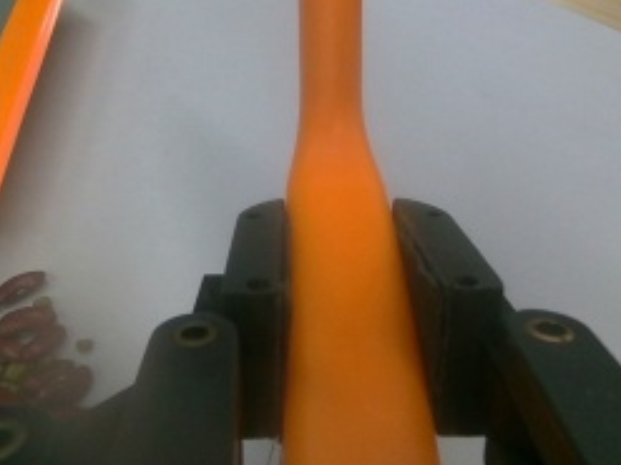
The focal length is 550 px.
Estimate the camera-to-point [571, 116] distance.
Somewhere near 23.9 centimetres.
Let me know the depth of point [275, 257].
That's 8.7 centimetres.
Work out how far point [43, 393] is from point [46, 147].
About 10.8 centimetres, straight-line.
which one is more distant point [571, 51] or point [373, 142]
Point [571, 51].
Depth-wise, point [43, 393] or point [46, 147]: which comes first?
Point [43, 393] is closer to the camera.
